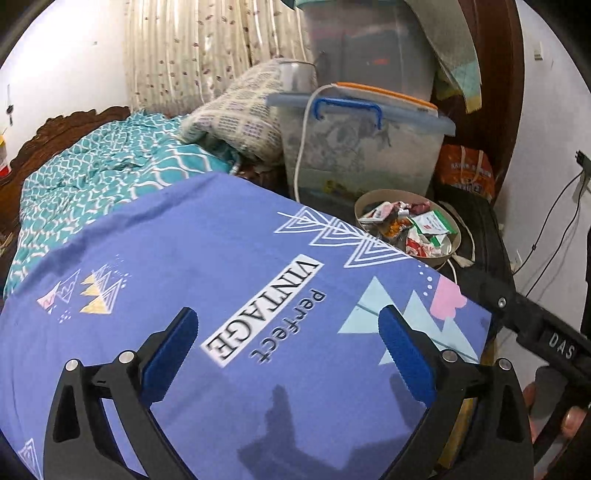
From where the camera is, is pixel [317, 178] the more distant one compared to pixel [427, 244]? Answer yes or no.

Yes

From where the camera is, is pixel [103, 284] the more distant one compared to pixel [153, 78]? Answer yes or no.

No

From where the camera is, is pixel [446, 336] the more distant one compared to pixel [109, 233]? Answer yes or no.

No

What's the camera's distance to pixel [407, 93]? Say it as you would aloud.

Thirty-nine centimetres

